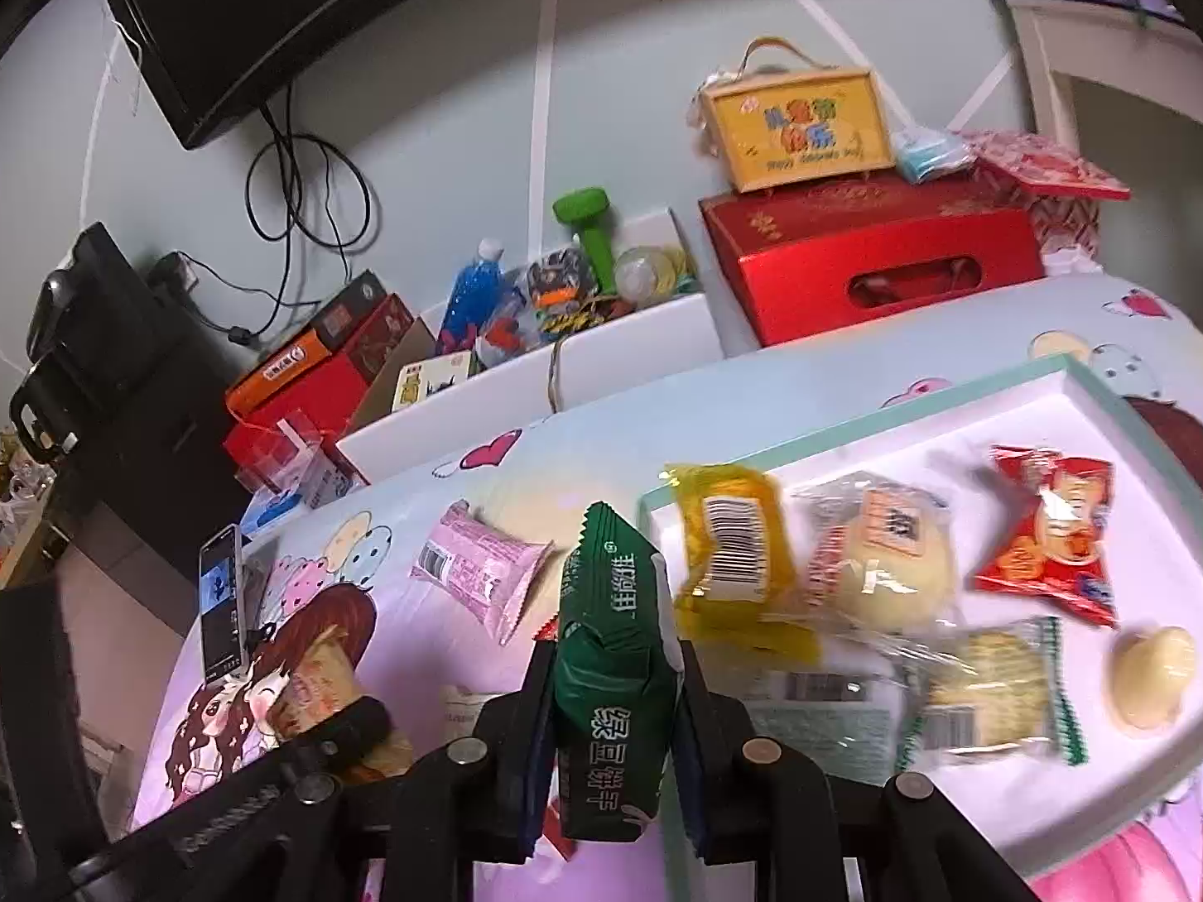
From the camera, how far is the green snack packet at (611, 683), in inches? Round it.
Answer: ~4 in.
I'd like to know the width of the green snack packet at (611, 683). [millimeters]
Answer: ~24 mm.
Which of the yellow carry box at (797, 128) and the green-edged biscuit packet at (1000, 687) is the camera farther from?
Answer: The yellow carry box.
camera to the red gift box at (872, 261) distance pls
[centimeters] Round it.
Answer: ~36 cm.
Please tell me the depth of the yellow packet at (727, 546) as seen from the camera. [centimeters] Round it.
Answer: ~20 cm.
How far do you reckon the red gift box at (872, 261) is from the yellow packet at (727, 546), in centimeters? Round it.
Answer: ~35 cm.
